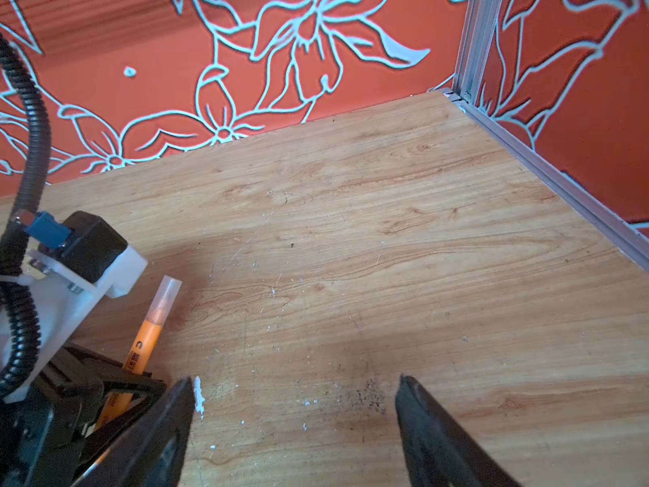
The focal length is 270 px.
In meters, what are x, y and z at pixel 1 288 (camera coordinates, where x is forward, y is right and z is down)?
(0.112, -0.152, 0.020)

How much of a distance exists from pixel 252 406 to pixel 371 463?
0.092 metres

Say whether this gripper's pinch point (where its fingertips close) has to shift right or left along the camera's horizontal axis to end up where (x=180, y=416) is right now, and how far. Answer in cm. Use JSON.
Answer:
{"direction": "left", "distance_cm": 3.4}

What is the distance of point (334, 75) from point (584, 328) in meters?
0.463

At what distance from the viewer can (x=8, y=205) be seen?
461 millimetres

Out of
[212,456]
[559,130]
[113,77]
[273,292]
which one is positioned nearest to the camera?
[212,456]

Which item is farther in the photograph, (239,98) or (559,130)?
(239,98)

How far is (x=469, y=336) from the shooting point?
0.753 ft

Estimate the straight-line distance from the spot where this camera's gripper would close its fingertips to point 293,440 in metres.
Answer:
0.130

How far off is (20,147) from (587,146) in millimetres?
911

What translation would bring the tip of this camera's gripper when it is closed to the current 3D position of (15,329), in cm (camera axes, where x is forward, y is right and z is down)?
(1.6, -13.1, -1.0)

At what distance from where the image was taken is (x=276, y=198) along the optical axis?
36.9 cm

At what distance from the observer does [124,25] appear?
37.9cm

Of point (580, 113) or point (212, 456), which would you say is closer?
point (212, 456)

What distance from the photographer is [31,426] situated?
0.118 m

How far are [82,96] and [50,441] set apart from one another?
0.542m

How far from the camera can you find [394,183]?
357 millimetres

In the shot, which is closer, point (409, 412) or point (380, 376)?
point (409, 412)

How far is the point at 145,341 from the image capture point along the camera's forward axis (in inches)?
7.87

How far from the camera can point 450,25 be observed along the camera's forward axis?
470mm

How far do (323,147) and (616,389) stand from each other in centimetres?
38.1

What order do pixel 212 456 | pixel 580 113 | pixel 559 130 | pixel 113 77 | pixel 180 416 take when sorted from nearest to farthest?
pixel 180 416, pixel 212 456, pixel 580 113, pixel 559 130, pixel 113 77

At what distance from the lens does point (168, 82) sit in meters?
0.442

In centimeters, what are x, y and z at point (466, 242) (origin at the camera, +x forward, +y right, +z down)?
(28.7, 13.8, -0.2)

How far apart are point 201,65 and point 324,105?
0.225 meters

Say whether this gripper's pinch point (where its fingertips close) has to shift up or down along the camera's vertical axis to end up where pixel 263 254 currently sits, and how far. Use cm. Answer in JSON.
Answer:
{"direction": "up", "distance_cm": 3.6}

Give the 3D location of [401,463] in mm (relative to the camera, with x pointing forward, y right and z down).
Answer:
(184, 48, 131)
